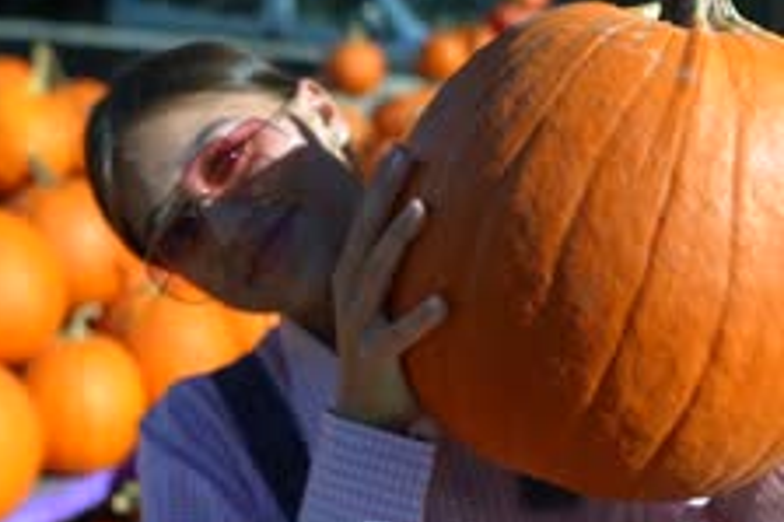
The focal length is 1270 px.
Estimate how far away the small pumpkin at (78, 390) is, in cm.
290.3
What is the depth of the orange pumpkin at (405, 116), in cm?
425.4
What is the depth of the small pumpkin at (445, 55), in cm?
627.5
